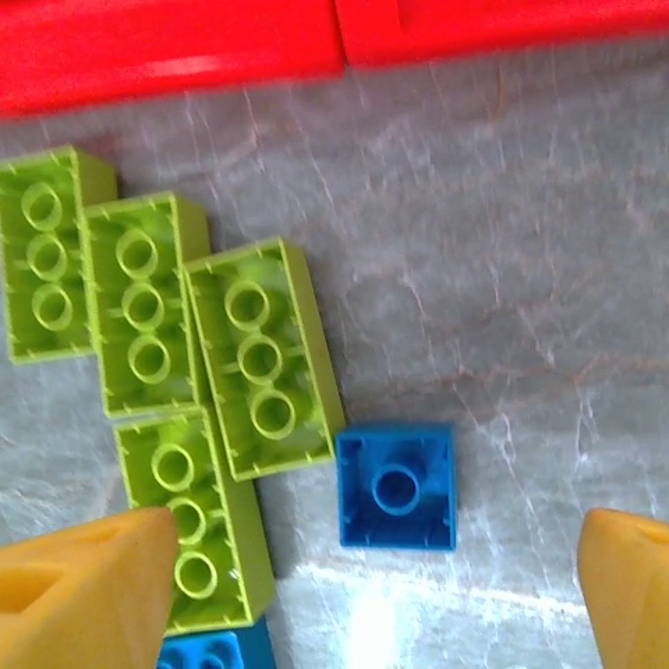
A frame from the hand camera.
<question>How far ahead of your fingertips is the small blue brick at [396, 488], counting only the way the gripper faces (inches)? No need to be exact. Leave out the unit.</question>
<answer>2</answer>
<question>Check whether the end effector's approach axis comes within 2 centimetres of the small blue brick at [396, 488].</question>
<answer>no</answer>
